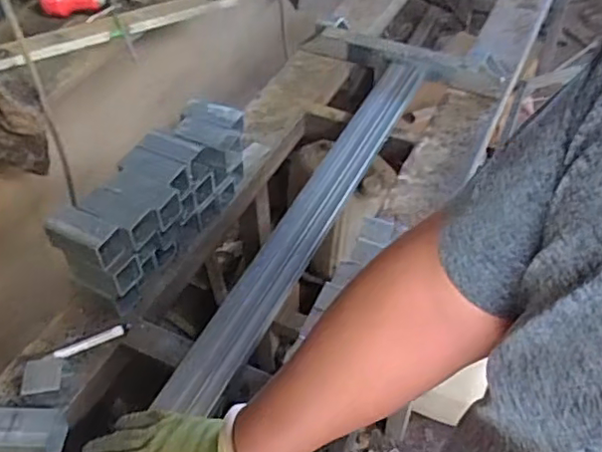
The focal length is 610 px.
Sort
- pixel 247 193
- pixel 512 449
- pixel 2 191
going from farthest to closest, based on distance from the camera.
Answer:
1. pixel 2 191
2. pixel 247 193
3. pixel 512 449

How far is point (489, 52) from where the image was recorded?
42.45 inches

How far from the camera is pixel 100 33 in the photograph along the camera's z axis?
127.7 centimetres

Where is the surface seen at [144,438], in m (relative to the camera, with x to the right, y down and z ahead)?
(-0.157, 0.213, 0.611)

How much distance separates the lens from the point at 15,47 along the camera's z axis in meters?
1.23

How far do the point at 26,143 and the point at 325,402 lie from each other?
0.88 metres

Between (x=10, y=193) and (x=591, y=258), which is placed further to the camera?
(x=10, y=193)

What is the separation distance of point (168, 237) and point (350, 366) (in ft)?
1.28

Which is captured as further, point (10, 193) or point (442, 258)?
point (10, 193)

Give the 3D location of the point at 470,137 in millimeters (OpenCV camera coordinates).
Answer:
(271, -141, 971)

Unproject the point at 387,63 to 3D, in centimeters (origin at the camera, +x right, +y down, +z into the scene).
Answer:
(14.9, -28.0, 104.4)

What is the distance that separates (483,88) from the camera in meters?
1.06

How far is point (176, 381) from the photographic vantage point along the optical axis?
2.205ft

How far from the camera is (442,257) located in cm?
40.8

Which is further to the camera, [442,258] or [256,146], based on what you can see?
[256,146]

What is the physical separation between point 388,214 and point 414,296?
434 millimetres

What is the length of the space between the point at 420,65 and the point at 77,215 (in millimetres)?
629

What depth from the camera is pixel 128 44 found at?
4.271ft

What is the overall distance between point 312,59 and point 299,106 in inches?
5.46

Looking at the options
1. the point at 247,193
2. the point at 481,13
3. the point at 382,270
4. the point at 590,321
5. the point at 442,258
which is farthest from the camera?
the point at 481,13

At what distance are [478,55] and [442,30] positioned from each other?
4.910ft

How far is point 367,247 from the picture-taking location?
30.58 inches

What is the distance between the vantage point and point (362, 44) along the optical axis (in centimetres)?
112.4
